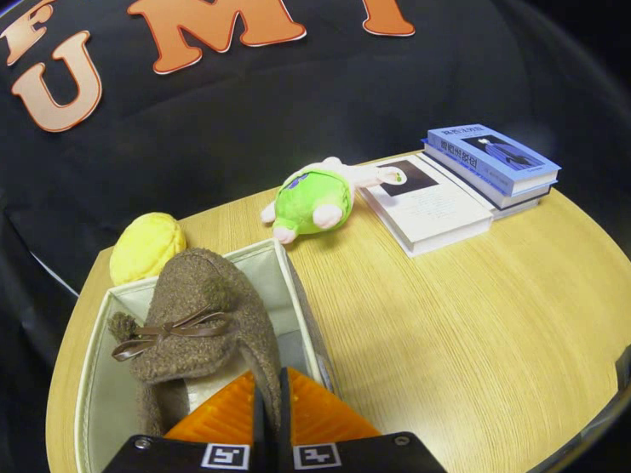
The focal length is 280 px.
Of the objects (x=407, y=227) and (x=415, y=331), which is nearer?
(x=415, y=331)

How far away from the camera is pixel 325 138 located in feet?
2.253

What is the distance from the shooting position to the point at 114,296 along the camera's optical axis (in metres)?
0.226

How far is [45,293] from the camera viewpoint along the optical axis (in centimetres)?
59.8

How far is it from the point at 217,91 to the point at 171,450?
0.699 metres

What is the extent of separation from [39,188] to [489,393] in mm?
1113

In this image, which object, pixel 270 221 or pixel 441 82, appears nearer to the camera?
pixel 270 221

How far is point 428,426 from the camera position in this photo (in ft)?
0.659

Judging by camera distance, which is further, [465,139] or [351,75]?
[351,75]

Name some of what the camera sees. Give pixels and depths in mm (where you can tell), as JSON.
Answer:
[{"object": "brown fleece shoe", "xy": [202, 321]}, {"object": "open storage box", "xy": [95, 390], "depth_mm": 135}, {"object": "tabletop", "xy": [470, 339], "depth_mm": 276}]

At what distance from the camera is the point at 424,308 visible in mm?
328

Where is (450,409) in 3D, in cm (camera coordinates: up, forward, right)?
(-19.8, 21.0, 15.1)

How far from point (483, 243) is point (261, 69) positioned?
0.611 metres

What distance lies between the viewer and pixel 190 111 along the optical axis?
1.818ft

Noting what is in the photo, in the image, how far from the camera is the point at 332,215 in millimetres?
388

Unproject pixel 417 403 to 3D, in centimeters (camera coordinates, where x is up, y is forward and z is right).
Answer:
(-19.3, 22.7, 11.5)

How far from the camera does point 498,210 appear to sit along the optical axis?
16.11 inches

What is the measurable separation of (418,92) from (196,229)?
2.377ft
